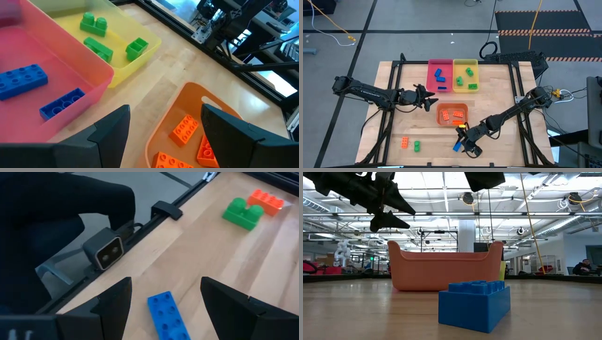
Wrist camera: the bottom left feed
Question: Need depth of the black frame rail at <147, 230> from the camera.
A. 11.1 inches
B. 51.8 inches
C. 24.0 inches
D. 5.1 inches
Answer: A

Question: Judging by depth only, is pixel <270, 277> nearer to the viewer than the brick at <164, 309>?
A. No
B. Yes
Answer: A

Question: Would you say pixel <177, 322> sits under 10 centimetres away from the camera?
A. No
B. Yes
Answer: A

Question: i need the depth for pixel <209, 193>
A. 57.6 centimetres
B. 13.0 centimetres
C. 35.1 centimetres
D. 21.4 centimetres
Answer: C

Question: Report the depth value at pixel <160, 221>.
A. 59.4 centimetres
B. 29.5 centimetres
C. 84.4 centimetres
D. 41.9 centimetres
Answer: B

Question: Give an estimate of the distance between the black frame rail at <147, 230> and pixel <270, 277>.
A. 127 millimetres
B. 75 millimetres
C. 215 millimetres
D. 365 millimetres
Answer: C

